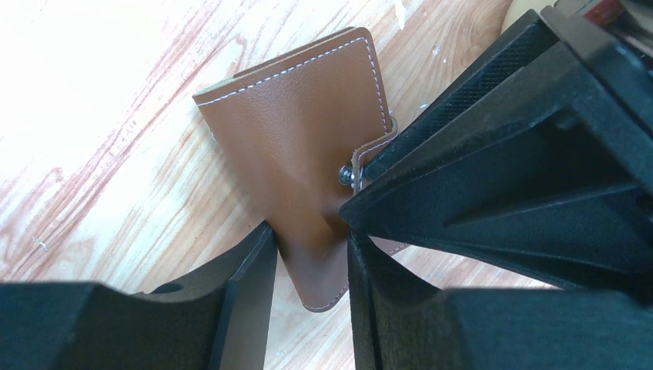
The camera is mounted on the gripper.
Distance from the jaw tips to the brown leather card holder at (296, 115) along the approach axis, in inches? Number only. 0.4
Follow the gripper's pointing line: does it get within 0.9 inches of the brown leather card holder? Yes or no? no
